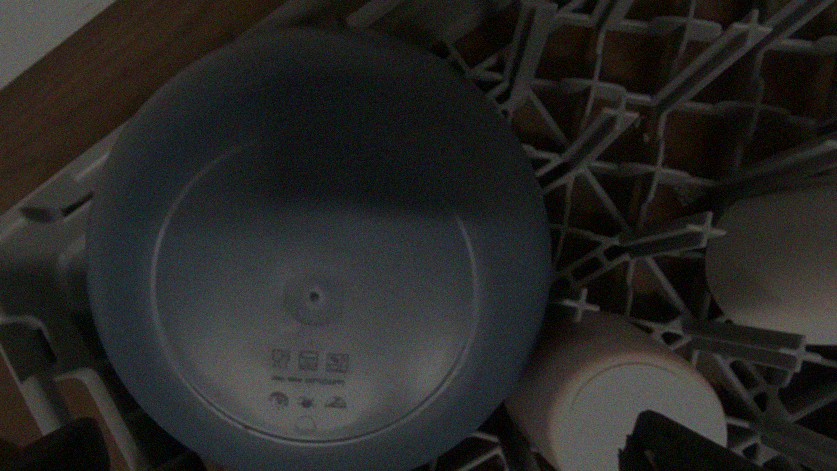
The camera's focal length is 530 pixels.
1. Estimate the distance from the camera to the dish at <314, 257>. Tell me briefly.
Looks like 187 mm.
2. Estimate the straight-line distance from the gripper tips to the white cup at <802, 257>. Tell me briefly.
Approximately 194 mm.
